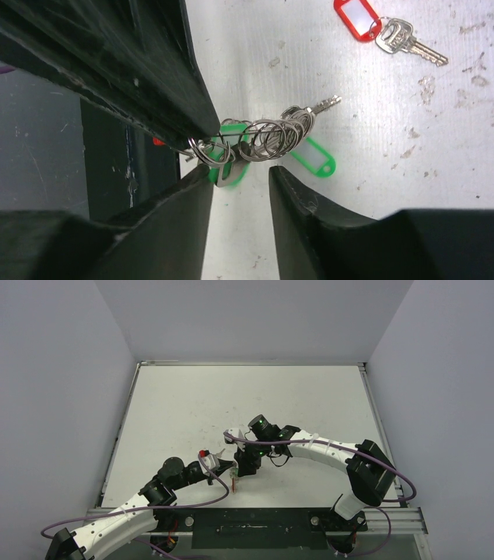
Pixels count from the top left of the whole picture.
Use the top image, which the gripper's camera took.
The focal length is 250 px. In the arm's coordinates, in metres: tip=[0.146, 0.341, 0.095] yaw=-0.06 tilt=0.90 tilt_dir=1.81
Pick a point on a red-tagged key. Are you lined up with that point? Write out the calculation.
Red-tagged key: at (358, 18)
Where the gripper would land if it went straight down: (274, 157)
Error right in the picture: about 0.070 m
Error up in the picture: about 0.115 m
Picture right, in the arm's axes = (cos(yaw), sin(yaw)) = (cos(-0.06), sin(-0.06)) = (0.998, -0.060)
Picture up, in the arm's axes = (-sin(yaw), cos(yaw)) = (0.060, 0.998)
Move = error right * picture right + error up * picture up = 0.070 * (0.998, -0.060) + 0.115 * (0.060, 0.998) = (0.077, 0.111) m
Target = tip + move = (0.146, 0.341) + (0.077, 0.111) = (0.223, 0.452) m
Distance to move = sqrt(0.077^2 + 0.111^2) = 0.135 m
Lined up (within 0.02 m)? 0.135 >= 0.02, so no
